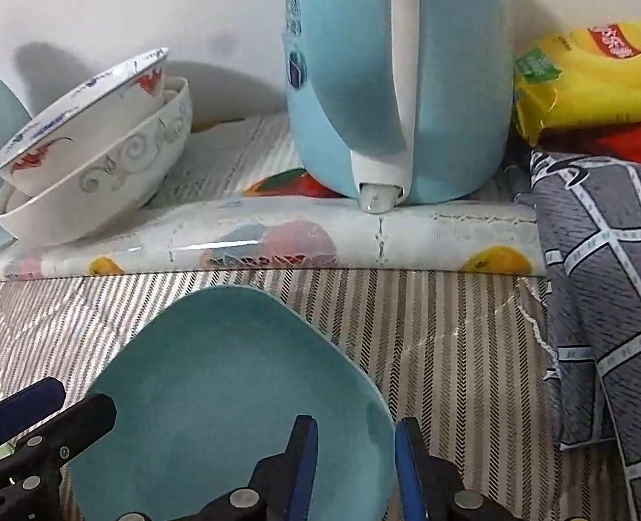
Input: How far back from the lens is pixel <260, 498>?
Output: 6.8 centimeters
Input: I'd like to know the distance between pixel <182, 305> and pixel <505, 173>.
Output: 21.7 centimeters
Input: Any idea how far pixel <402, 389> is from pixel <346, 161>?
Output: 12.5 centimeters
Input: How far is pixel <505, 173> beyond pixel <120, 462> as seen from the camera?
Output: 8.9 centimeters
Input: Depth reading at pixel <182, 305>?
Output: 17.4 centimeters
Input: Compare pixel <120, 61> with pixel <402, 389>: which one is closer to the camera?
Output: pixel <402, 389>
Input: What's the straight distance from pixel <120, 61> over to pixel <120, 462>?
Output: 37.2 centimeters
